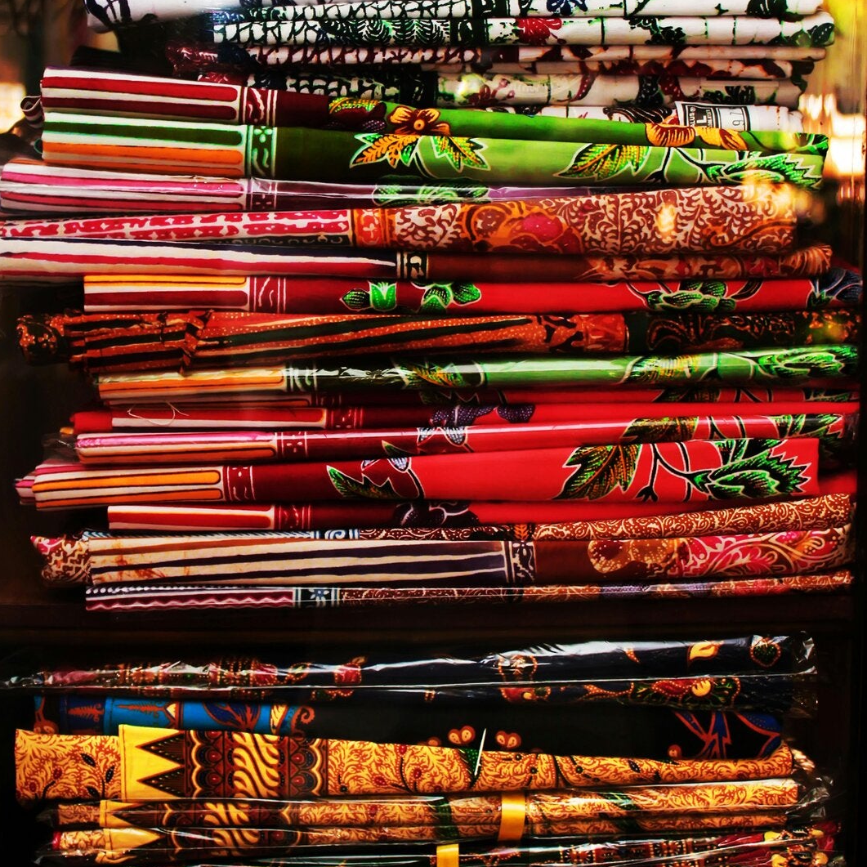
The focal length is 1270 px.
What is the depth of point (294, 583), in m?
0.545
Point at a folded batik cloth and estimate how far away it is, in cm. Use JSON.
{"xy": [388, 228], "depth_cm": 53.2}
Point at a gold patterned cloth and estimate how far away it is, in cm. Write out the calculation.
Position in the image: (319, 770)
Opposite edges: (15, 757), (787, 770)
Apparent span = sqrt((787 - 15)^2 + (770 - 757)^2) = 772 px
Actual span ≈ 33.4 cm
Distance from the camera = focal length * actual span / apparent span = 1270 * 33.4 / 772 = 54.9 cm
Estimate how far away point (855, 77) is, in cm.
56.6
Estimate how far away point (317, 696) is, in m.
0.552
